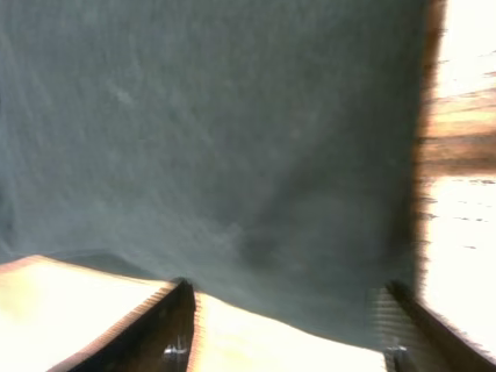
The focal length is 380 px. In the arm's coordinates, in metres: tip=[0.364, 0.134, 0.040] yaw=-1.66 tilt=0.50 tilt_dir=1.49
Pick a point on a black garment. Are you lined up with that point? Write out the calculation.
Black garment: at (169, 93)
Spot straight below the gripper: (347, 215)
Error right in the picture ≈ -0.073 m
Error up in the picture ≈ 0.035 m
Picture right, in the arm's axes = (cos(yaw), sin(yaw)) = (cos(-1.66), sin(-1.66)) = (-0.089, -0.996)
Picture up, in the arm's axes = (-sin(yaw), cos(yaw)) = (0.996, -0.089)
Move = error right × picture right + error up × picture up = -0.073 × (-0.089, -0.996) + 0.035 × (0.996, -0.089) = (0.041, 0.070) m
New position = tip + move = (0.364, 0.134) + (0.041, 0.070) = (0.405, 0.204) m
Distance to move = √(0.041² + 0.070²) = 0.081 m
Lined up (within 0.02 m)? 0.081 ≥ 0.02, so no
